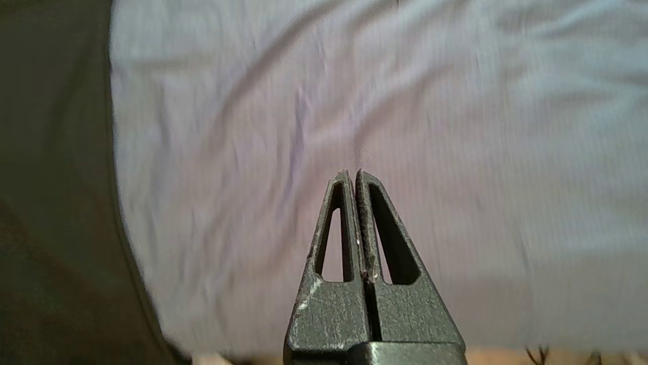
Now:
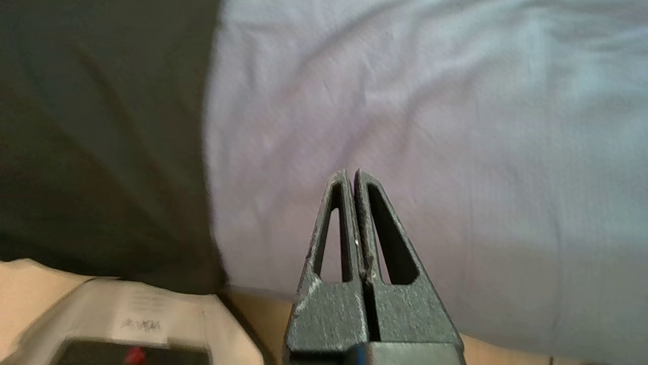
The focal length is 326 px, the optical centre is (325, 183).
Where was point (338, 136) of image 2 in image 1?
[284, 193]
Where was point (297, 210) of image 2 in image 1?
[256, 287]
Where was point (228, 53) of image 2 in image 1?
[132, 106]
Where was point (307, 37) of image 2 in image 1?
[223, 70]
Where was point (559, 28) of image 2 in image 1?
[505, 18]
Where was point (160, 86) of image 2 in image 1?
[57, 166]
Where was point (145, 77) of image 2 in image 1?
[33, 157]
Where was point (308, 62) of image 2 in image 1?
[230, 103]
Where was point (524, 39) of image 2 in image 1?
[470, 37]
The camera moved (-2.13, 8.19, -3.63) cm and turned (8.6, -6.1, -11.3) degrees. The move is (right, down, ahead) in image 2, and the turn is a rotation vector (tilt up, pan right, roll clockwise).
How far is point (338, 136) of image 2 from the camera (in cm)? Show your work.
In image 1: (284, 193)
Lens distortion: small
With the camera's turn undone = (284, 193) rotated by (-8.6, 6.1, 11.3) degrees = (312, 237)
Parallax in y = 237 - 136 = 101 px
Pixels from centre = 237 - 183 = 54 px
Depth = (focal length × move down - pixels from centre × move ahead) / parallax = (326 × 8.19 - 54 × (-3.63)) / 101 = (2669.94 - (-196.02)) / 101 = 2865.96 / 101 = 28.4 cm
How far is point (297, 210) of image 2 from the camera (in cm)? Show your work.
In image 1: (256, 287)
Lens distortion: small
With the camera's turn undone = (256, 287) rotated by (-8.6, 6.1, 11.3) degrees = (264, 328)
Parallax in y = 328 - 210 = 118 px
Pixels from centre = 328 - 183 = 145 px
Depth = (focal length × move down - pixels from centre × move ahead) / parallax = (326 × 8.19 - 145 × (-3.63)) / 118 = (2669.94 - (-526.35)) / 118 = 3196.29 / 118 = 27.1 cm
